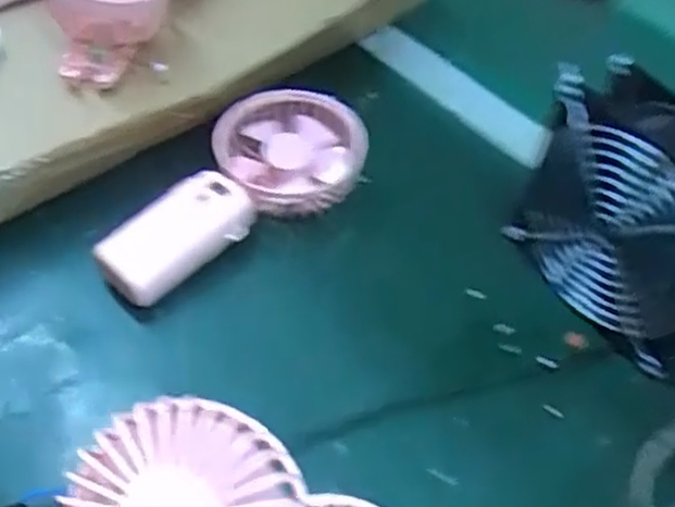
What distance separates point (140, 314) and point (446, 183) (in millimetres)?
248

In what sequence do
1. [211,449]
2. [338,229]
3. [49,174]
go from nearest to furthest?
[211,449]
[49,174]
[338,229]

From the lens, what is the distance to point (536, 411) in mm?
431

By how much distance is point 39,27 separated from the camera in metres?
0.55

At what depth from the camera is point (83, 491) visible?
25.5 cm

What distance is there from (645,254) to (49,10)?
422 millimetres

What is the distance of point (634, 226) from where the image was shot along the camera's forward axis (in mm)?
429

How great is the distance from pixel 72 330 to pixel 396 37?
33.9cm

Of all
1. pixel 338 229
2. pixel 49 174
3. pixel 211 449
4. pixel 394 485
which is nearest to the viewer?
pixel 211 449

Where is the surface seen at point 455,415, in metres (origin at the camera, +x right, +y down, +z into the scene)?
(0.061, 0.086, 0.423)

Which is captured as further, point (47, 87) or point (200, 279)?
point (47, 87)

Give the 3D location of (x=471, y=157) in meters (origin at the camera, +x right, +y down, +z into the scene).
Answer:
(0.090, -0.066, 0.558)

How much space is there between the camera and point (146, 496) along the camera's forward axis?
0.25 meters

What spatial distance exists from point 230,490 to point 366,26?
0.41 meters

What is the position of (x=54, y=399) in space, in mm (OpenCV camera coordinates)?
(-149, 77, 392)

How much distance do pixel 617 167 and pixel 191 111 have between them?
24.4 centimetres

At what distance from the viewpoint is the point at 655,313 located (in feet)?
1.42

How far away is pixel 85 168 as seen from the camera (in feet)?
1.52

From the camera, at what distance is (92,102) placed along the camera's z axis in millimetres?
540

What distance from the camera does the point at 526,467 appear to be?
40.8cm

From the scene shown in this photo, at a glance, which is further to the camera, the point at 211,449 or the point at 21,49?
the point at 21,49

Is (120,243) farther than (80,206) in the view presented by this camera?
No

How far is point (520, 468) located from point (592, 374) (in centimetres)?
7.2
